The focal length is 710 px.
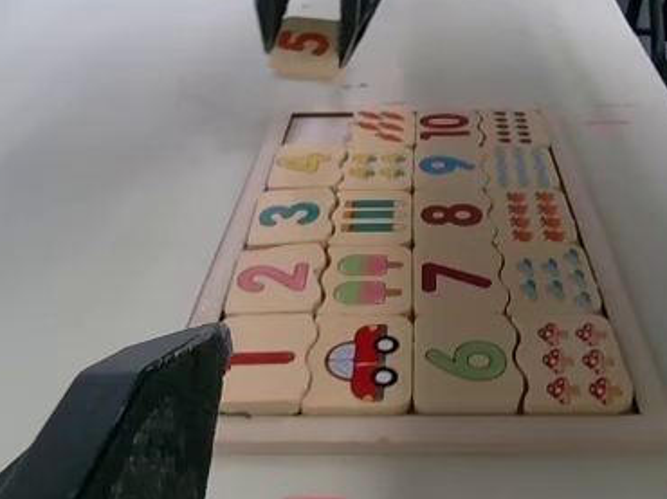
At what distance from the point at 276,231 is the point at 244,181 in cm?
4.2

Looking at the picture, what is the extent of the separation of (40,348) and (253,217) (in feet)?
0.28

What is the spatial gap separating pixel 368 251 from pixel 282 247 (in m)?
0.03

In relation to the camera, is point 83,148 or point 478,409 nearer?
point 478,409

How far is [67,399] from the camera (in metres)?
0.07

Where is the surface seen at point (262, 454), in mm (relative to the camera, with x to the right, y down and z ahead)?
(-17, 49, 170)

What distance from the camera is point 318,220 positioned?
25.1 cm

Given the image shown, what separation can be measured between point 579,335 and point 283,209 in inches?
4.58

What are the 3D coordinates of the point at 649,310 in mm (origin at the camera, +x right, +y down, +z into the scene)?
(94, 18, 203)

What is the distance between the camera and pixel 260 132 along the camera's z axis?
12.56 inches

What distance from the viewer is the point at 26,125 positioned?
1.115 ft

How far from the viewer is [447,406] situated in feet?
0.57

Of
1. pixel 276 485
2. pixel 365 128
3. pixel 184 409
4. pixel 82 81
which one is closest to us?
pixel 184 409

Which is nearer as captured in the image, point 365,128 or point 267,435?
point 267,435

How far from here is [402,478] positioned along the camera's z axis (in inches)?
6.34

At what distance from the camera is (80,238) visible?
10.11 inches

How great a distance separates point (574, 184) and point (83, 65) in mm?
275

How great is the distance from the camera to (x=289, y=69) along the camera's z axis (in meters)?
0.34

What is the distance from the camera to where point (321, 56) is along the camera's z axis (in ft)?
1.10

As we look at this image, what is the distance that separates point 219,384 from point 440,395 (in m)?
0.09

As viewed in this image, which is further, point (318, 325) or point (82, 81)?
point (82, 81)

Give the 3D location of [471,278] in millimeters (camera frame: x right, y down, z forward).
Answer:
(43, 9, 216)

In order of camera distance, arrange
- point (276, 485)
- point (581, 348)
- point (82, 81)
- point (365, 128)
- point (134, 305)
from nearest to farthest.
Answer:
point (276, 485) < point (581, 348) < point (134, 305) < point (365, 128) < point (82, 81)
